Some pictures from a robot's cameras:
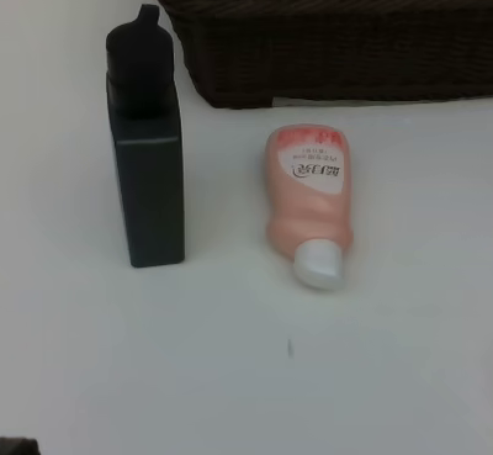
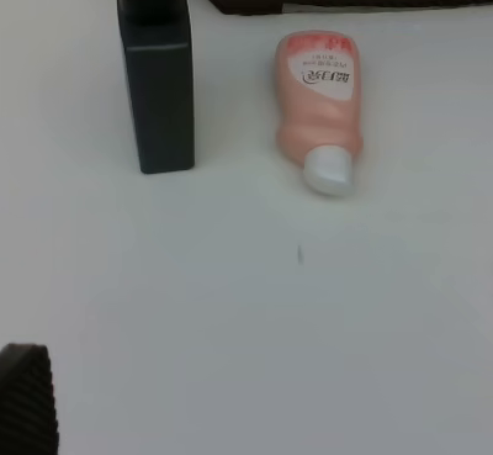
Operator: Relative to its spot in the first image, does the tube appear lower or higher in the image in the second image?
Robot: Higher.
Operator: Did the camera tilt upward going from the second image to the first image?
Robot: Yes.
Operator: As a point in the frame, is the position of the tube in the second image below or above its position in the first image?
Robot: Above.
